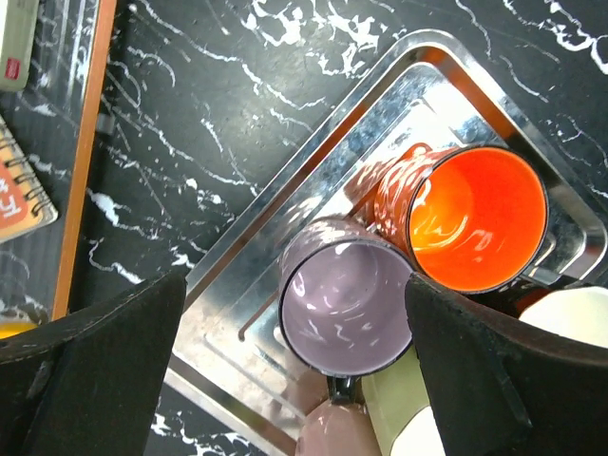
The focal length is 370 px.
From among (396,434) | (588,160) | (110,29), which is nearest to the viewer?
(396,434)

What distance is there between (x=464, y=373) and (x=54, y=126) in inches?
11.98

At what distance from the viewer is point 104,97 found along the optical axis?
10.62 inches

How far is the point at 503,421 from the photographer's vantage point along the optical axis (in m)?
0.08

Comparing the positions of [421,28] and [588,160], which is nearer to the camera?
[421,28]

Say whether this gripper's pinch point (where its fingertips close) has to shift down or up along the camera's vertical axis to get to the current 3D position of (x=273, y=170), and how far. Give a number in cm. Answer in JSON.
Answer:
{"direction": "up", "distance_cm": 6.5}

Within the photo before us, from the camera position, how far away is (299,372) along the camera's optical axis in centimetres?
32.6

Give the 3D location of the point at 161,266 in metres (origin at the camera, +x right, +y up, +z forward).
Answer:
(-0.109, -0.029, 0.299)

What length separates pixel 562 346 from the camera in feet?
0.24

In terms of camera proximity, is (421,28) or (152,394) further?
(421,28)

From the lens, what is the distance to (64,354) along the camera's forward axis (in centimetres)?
7.4

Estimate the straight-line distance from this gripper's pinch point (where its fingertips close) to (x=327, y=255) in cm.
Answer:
15.6

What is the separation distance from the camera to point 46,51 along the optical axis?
0.853ft

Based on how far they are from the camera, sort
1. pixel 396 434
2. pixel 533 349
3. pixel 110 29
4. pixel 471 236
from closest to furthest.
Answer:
pixel 533 349
pixel 396 434
pixel 110 29
pixel 471 236

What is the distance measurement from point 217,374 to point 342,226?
6.89 inches

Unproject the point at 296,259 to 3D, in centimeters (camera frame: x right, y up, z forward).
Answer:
(0.0, -1.8, 22.7)

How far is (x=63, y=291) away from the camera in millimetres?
268

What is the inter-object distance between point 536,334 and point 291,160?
0.22 meters

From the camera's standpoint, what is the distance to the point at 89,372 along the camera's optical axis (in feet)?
0.27

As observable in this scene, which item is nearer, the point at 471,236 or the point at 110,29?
the point at 110,29

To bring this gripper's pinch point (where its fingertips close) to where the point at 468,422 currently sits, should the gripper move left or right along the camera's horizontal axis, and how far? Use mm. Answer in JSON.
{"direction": "right", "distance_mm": 45}

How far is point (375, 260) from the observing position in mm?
299

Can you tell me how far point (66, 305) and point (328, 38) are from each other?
0.904ft

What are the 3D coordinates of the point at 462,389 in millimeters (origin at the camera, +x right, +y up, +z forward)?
(43, -41, 95)

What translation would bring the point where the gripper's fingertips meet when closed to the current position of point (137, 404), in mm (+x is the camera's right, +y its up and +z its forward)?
(-44, -31, -43)

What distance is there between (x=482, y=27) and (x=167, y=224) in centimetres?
28.2

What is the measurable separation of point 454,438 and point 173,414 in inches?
11.54
